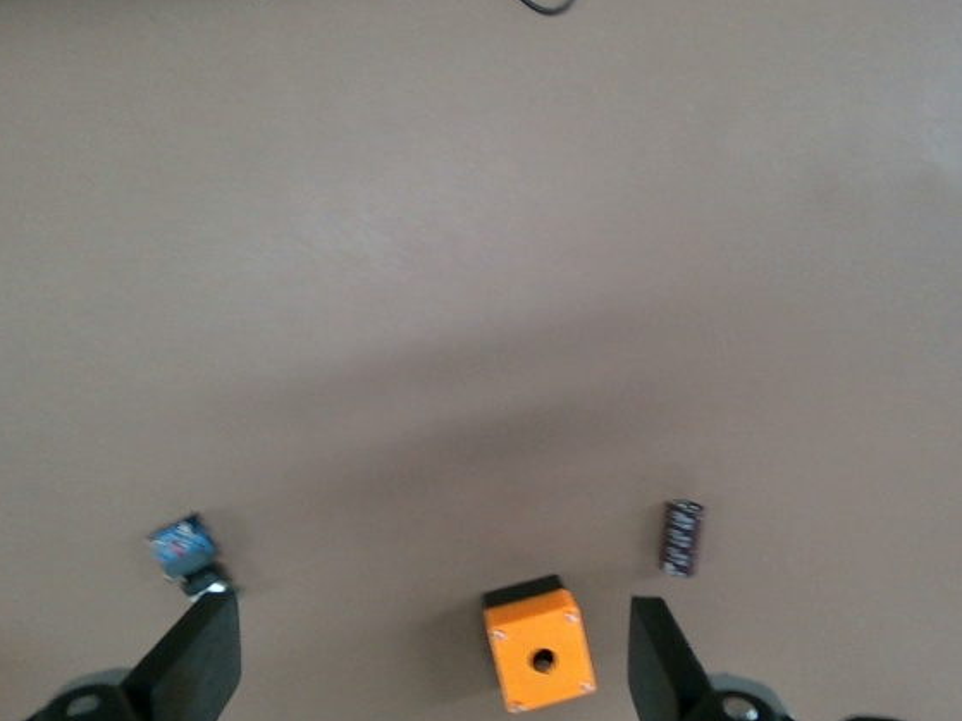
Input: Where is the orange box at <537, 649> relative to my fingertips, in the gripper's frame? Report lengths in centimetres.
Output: 6 to the right, 20 down, 35 forward
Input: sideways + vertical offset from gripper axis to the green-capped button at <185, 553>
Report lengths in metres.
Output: 0.22 to the left, 0.13 down
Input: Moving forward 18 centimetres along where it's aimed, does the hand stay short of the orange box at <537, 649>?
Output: yes
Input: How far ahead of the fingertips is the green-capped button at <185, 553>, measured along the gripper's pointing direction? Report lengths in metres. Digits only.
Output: 0.35
